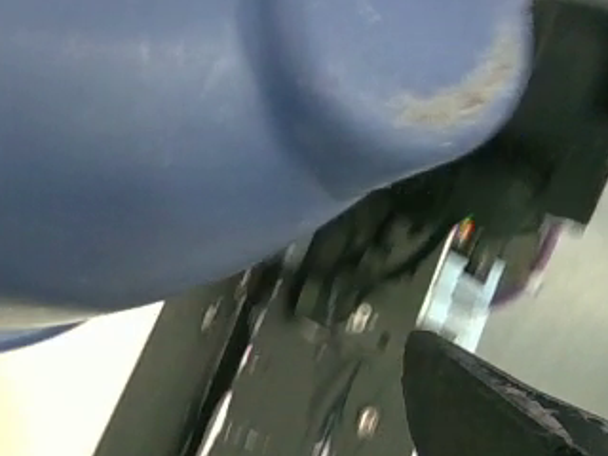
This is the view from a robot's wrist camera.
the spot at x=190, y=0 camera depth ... 8.1 cm
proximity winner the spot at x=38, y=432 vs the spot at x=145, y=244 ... the spot at x=145, y=244
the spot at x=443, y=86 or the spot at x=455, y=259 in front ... the spot at x=443, y=86
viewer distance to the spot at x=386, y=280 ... 40.2 cm
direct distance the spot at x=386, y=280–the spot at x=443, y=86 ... 31.7 cm
